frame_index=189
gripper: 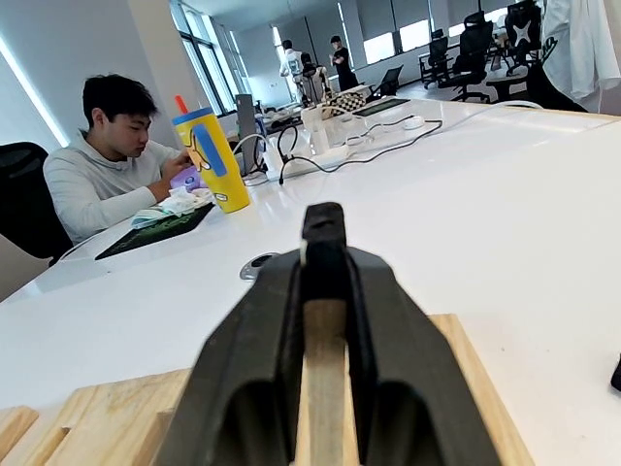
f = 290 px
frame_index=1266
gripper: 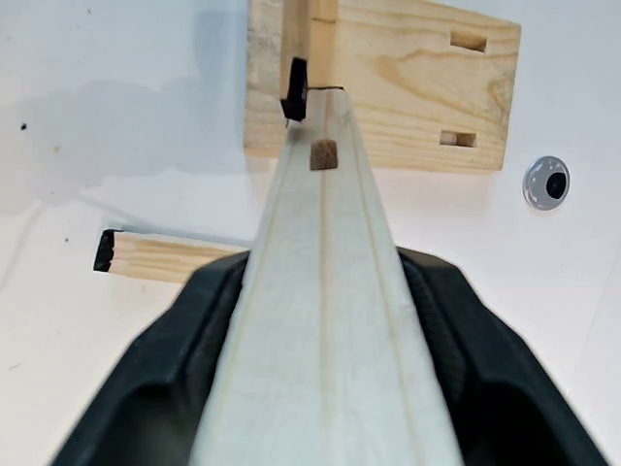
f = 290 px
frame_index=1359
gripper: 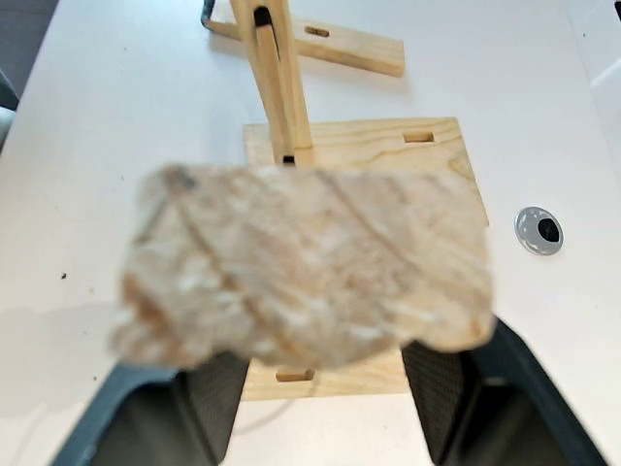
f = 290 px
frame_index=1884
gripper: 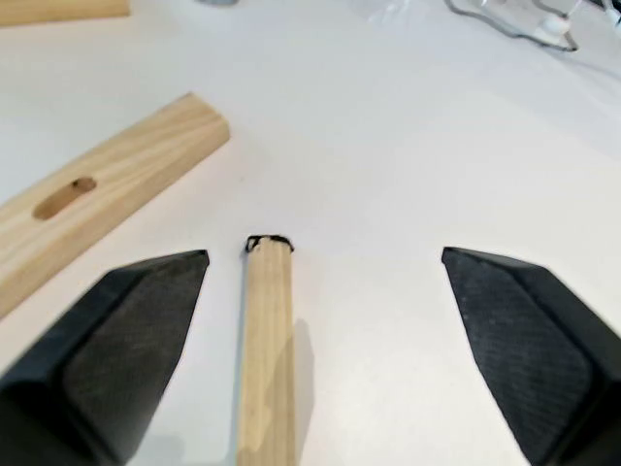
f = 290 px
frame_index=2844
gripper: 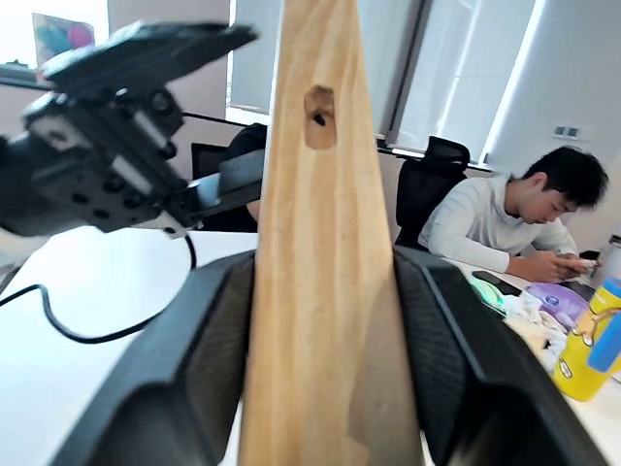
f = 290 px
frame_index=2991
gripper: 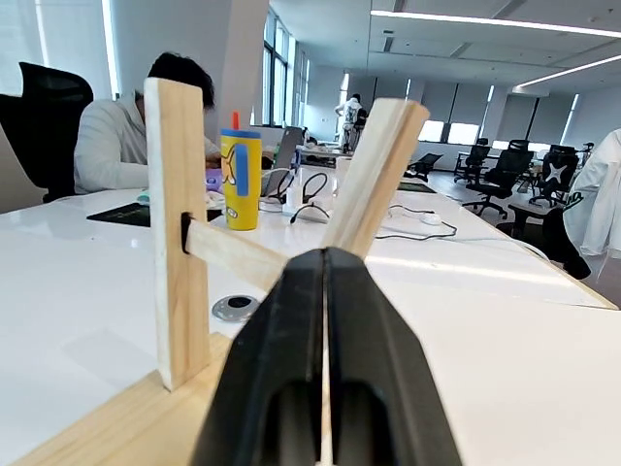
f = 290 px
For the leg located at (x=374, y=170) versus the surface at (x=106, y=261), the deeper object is the surface at (x=106, y=261).
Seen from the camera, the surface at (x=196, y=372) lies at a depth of 230 mm.
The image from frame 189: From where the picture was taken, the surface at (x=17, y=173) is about 1232 mm away.
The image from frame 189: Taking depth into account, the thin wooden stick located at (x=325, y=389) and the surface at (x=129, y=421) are 172 mm apart.
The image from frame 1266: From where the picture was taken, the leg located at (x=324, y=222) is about 78 mm away.
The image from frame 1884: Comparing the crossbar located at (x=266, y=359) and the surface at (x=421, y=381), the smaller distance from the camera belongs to the crossbar located at (x=266, y=359).
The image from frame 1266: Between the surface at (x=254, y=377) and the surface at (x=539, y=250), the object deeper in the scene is the surface at (x=539, y=250).
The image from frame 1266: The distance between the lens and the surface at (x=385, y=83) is 244 mm.
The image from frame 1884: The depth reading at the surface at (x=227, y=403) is 133 mm.
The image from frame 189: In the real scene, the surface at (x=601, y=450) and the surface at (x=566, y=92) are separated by 1964 mm, point to point.
